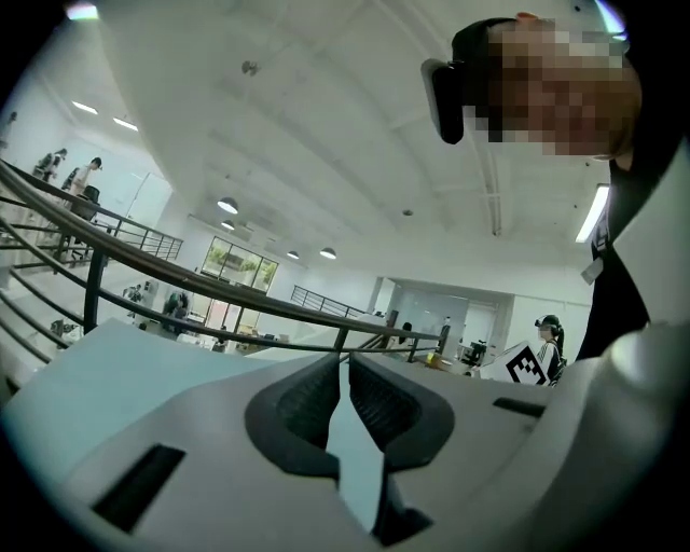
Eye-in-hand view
what is distance of pixel (273, 129) to the camera
Don't use digits.
Two hundred thirty-seven centimetres.
Which one is closer to the lens, pixel (225, 176) or pixel (232, 207), in this image?
Pixel (232, 207).
From the camera's point of view, is pixel (360, 273) more than 840 centimetres away? Reply YES or NO.
NO.
From the camera, how far is pixel (481, 318)? Don't use digits.
Three hundred fifty-seven centimetres.
If I'm looking through this camera, how far away is pixel (288, 208)? Don't use digits.
Four hundred ninety-five centimetres.
